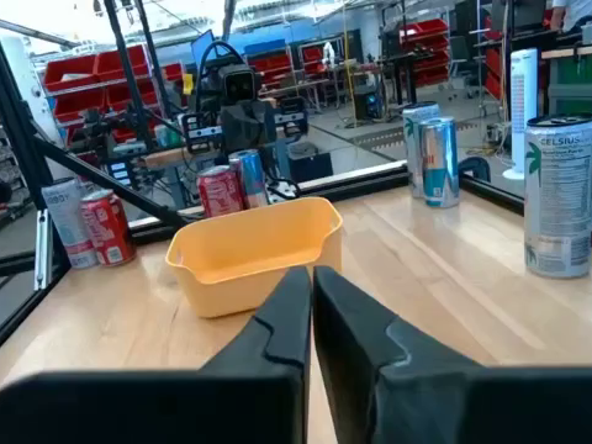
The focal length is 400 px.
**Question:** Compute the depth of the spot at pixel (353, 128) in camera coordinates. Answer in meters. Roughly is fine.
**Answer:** about 4.92 m

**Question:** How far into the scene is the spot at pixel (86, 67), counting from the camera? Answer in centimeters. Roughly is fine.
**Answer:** about 347 cm

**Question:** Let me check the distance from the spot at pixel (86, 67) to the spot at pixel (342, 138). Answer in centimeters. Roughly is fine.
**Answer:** about 273 cm

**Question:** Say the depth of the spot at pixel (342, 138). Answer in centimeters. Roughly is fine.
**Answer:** about 469 cm

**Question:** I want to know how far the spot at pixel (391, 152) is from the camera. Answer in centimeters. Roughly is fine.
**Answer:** about 413 cm

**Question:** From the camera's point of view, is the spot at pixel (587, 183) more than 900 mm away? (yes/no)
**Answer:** no

